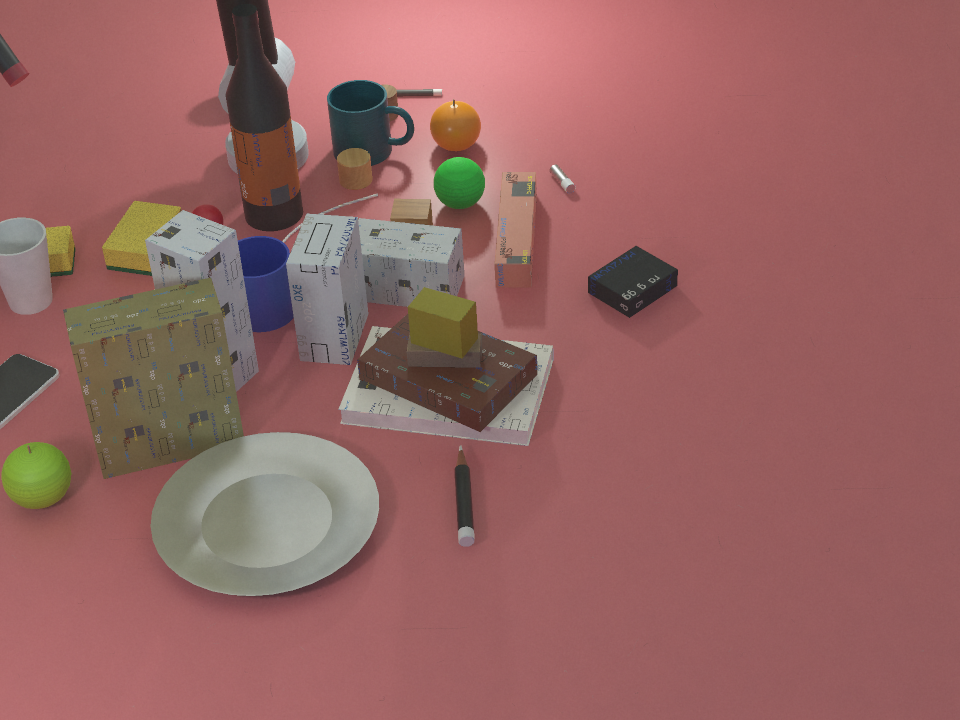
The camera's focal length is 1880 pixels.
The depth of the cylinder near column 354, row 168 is 2.45 meters.
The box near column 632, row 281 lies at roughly 2.25 meters from the camera.
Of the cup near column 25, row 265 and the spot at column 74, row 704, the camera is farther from the cup near column 25, row 265.
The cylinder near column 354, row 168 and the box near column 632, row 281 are 0.43 meters apart.
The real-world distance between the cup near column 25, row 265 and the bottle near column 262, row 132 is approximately 0.33 meters.
